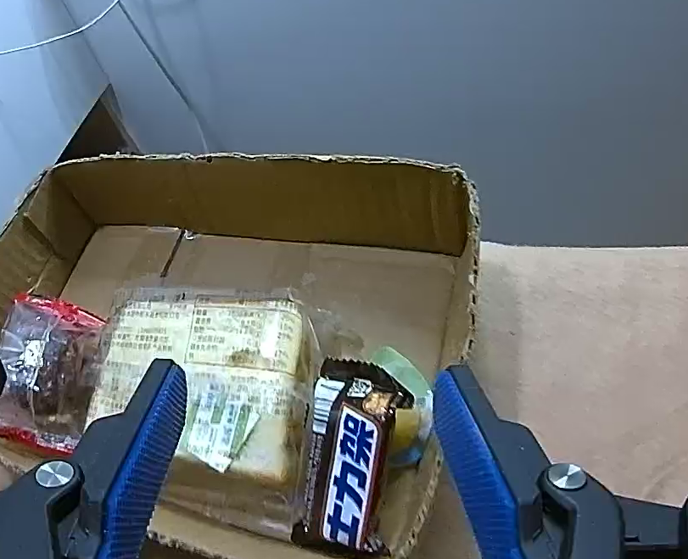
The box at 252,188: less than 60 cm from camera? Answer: yep
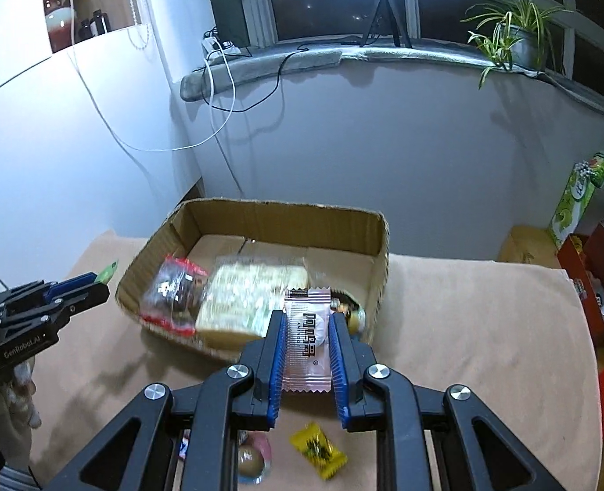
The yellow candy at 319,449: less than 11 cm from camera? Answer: nope
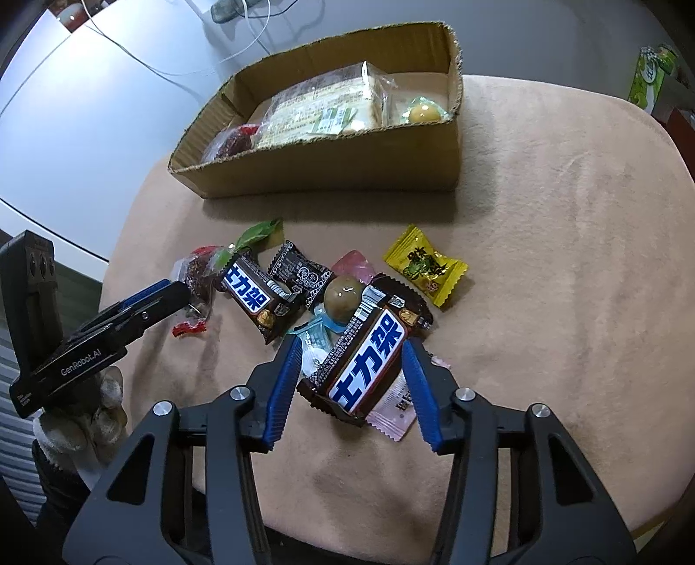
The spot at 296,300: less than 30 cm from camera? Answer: yep
